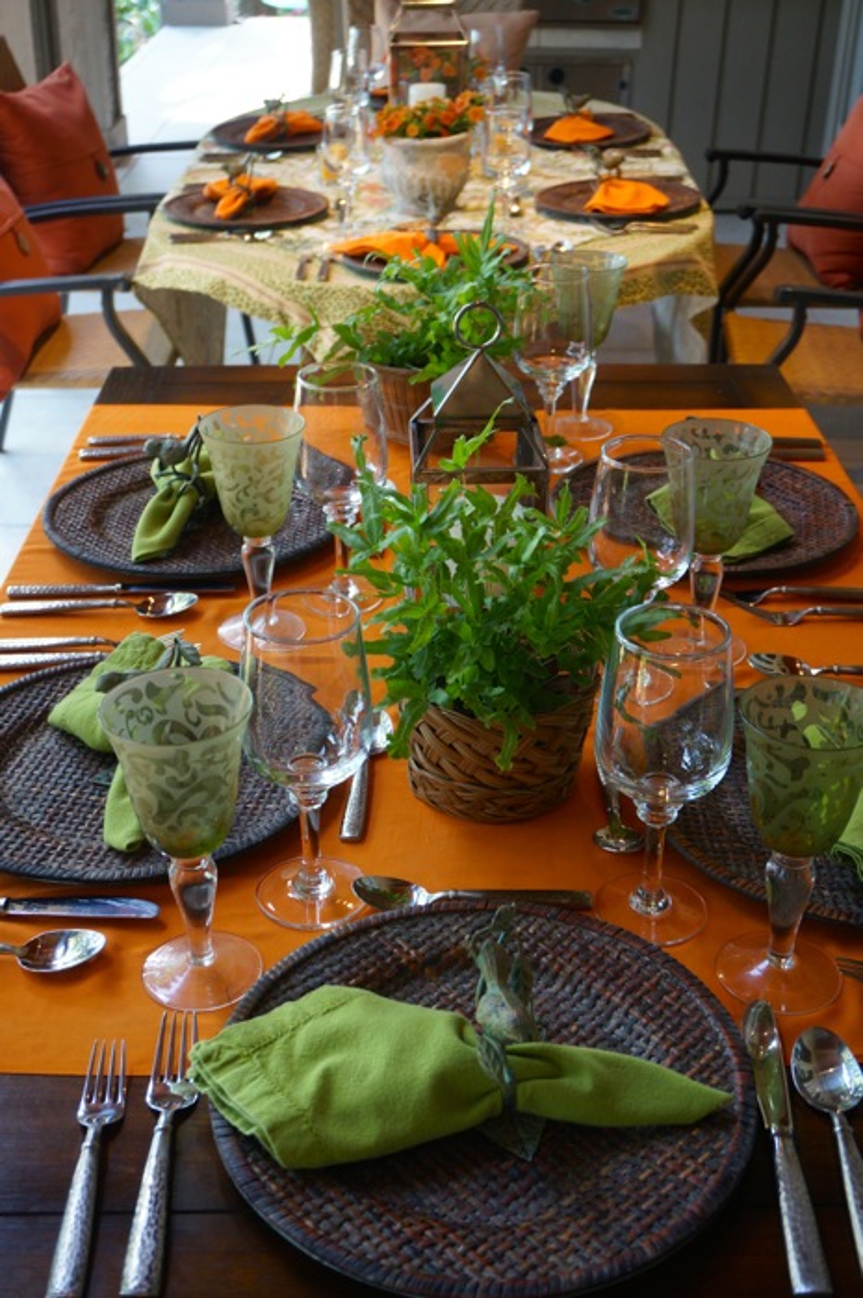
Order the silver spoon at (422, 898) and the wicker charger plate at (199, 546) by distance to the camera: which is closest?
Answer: silver spoon
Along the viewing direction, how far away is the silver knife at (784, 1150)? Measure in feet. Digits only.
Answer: 4.5
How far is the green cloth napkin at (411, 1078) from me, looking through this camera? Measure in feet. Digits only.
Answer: 4.5
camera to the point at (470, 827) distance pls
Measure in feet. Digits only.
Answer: 5.6
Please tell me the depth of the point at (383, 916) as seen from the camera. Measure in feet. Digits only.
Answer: 5.1
